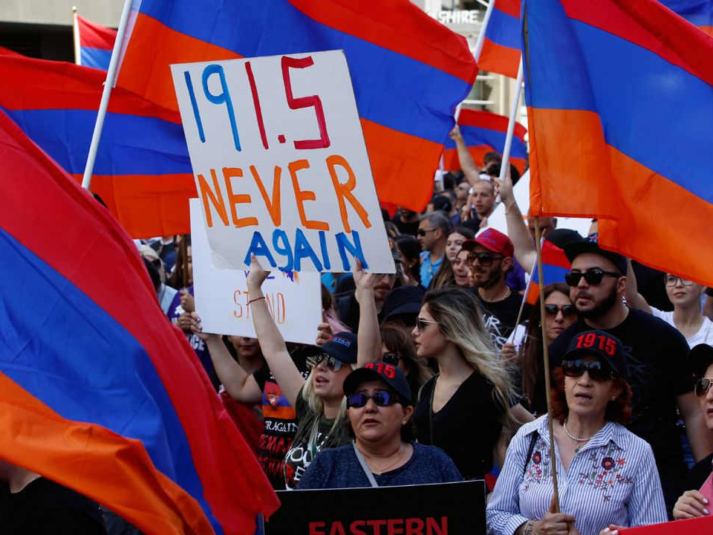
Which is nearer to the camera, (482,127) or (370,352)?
(370,352)

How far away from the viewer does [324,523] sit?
408cm

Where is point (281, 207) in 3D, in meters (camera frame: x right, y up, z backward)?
(-0.34, 0.28, -5.59)

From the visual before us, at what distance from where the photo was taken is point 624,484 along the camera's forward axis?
444 cm

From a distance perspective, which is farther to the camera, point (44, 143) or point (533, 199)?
point (44, 143)

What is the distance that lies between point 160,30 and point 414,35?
149cm

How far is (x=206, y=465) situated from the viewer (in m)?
3.59

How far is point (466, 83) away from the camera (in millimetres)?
7134

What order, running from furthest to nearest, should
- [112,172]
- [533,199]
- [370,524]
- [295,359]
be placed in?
[112,172] → [295,359] → [533,199] → [370,524]

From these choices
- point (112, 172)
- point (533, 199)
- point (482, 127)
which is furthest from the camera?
point (482, 127)

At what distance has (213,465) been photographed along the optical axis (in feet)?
11.9

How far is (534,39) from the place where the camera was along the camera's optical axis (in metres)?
5.13

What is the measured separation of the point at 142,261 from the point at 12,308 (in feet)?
1.50

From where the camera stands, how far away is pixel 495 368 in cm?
544

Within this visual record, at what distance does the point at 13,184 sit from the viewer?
12.3 feet

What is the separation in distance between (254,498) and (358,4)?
4002 millimetres

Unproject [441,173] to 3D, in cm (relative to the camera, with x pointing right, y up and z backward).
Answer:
(119, 131, -1702)

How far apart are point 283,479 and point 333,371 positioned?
1.95 feet

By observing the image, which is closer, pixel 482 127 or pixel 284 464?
pixel 284 464

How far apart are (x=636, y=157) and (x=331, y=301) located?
2098 mm

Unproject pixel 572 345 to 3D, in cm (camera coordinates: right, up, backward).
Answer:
(84, -30, -474)

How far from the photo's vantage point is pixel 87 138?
781cm

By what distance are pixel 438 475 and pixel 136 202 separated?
11.9 feet
